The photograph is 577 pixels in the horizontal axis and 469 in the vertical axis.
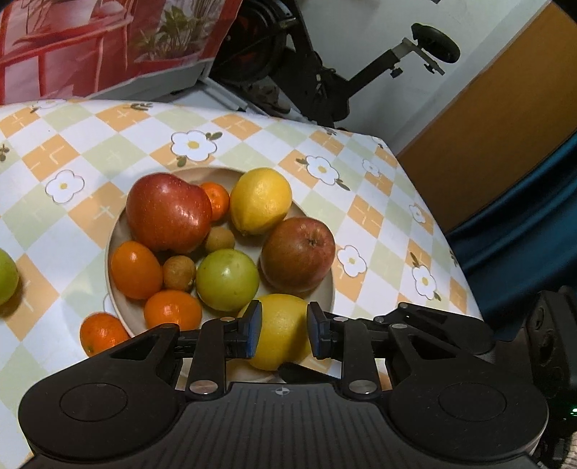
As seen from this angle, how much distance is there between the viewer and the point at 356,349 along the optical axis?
0.080m

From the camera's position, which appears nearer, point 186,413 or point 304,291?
point 186,413

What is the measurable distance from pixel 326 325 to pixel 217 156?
24.7cm

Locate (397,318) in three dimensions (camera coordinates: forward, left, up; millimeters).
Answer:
(190, -85, -64)

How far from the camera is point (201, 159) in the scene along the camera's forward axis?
0.934ft

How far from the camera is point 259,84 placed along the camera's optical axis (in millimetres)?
1253

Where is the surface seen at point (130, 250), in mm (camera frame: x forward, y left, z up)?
(159, 105, -10)

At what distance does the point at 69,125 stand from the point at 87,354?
261 millimetres

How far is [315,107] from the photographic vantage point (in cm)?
109.2

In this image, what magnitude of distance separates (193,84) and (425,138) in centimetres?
101.2

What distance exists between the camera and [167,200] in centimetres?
17.0

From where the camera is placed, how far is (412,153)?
2.474 feet

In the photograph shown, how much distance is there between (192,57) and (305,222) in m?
1.050

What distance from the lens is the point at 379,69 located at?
0.862m

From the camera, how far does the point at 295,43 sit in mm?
936

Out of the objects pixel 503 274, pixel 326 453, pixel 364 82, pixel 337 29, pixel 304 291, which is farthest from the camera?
pixel 337 29

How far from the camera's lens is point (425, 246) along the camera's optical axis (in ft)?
1.325

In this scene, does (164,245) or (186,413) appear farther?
(164,245)

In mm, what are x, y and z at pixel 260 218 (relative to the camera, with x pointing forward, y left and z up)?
(223, 23, 13)

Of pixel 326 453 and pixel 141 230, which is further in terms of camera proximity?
pixel 141 230

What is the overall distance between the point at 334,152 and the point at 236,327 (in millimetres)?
367

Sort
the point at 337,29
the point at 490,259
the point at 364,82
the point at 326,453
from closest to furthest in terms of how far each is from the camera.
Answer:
1. the point at 326,453
2. the point at 490,259
3. the point at 364,82
4. the point at 337,29

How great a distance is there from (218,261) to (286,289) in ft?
0.212
